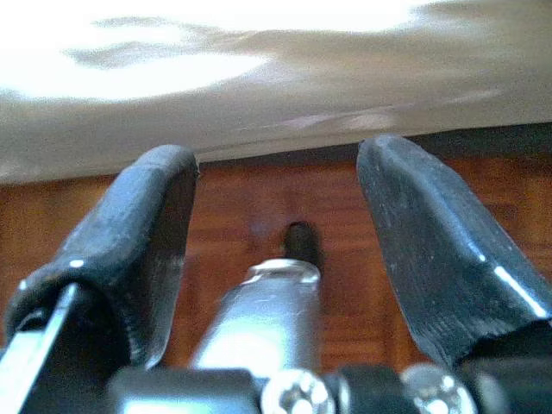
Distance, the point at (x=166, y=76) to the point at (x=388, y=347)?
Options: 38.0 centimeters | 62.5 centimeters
62.5 centimeters

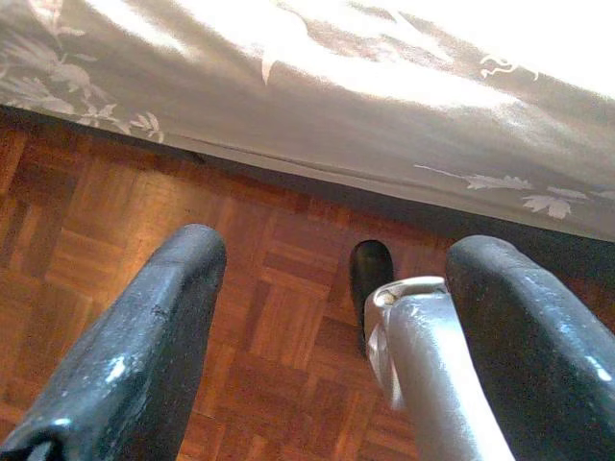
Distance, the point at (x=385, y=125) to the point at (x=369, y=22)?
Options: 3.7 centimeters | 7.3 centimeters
7.3 centimeters

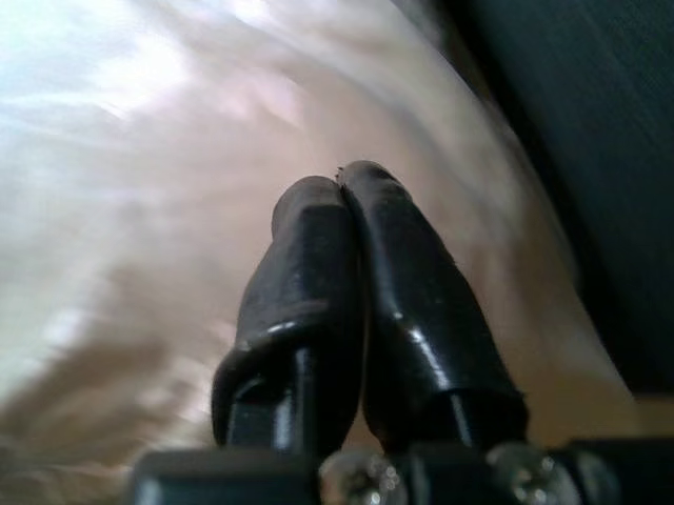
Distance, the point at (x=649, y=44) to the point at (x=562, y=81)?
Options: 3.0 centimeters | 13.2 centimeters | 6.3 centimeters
6.3 centimeters

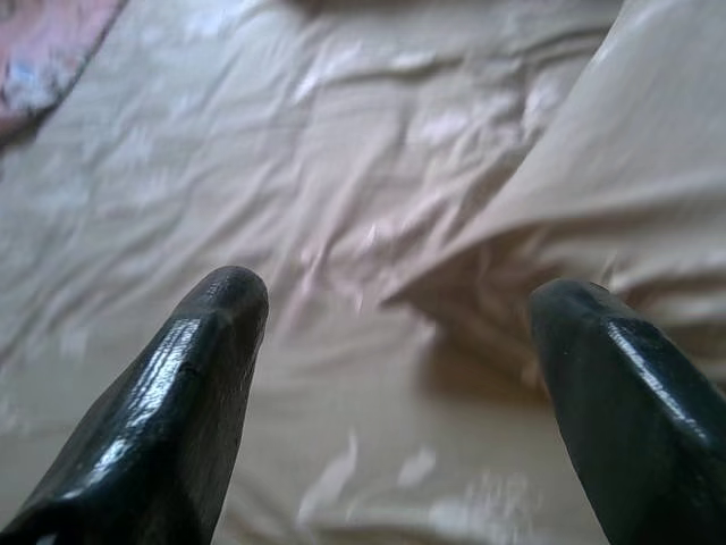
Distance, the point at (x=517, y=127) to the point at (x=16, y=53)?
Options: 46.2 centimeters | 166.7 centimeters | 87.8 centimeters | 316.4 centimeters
87.8 centimeters

